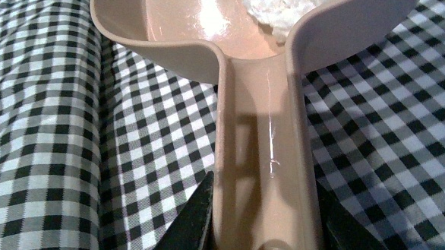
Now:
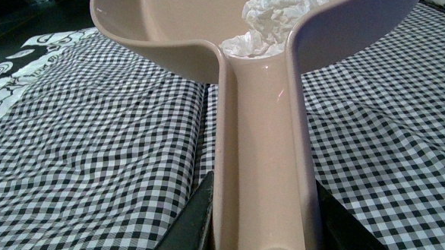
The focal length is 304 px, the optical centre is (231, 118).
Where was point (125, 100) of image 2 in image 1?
out of view
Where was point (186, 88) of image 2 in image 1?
out of view
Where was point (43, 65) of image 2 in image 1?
out of view
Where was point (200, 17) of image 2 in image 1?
out of view
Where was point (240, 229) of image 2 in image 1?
moved
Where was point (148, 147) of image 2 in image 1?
out of view
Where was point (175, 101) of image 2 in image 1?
[38, 21]
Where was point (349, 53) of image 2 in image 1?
moved
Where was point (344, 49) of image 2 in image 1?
moved
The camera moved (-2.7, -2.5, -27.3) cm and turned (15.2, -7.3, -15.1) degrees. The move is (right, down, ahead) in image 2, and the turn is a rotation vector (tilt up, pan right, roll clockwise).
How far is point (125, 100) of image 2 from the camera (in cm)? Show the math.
Same point in image 1: out of view, so can't triangulate
Depth by eye ~ 68.7 cm
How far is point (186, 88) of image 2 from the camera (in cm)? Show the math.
Same point in image 1: out of view, so can't triangulate
Depth by eye ~ 71.2 cm
